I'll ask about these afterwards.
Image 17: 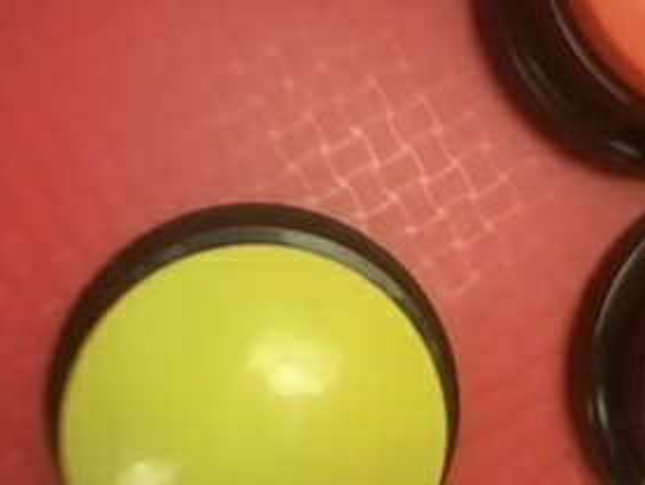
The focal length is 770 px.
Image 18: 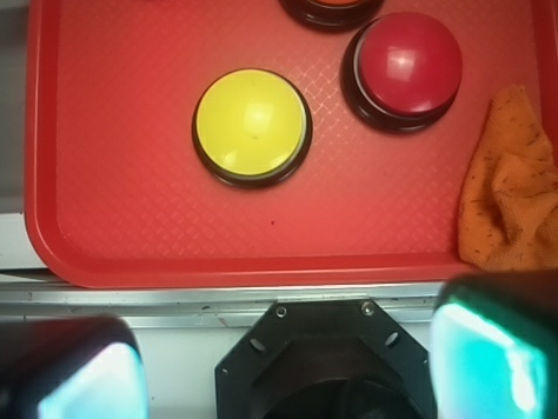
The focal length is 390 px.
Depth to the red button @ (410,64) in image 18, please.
24.9 cm
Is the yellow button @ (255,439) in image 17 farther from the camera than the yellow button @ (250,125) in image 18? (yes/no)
No
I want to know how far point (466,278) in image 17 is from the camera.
17.4 cm
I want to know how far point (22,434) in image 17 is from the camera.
16.4 cm
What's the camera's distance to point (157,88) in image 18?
28.8 cm
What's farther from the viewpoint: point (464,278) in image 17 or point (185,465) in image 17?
Point (464,278) in image 17
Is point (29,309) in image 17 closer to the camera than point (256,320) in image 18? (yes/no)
Yes
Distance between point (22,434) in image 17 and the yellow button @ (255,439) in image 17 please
6.2 cm
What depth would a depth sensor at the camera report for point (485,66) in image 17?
17.5 cm
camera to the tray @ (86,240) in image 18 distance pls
28.8 cm
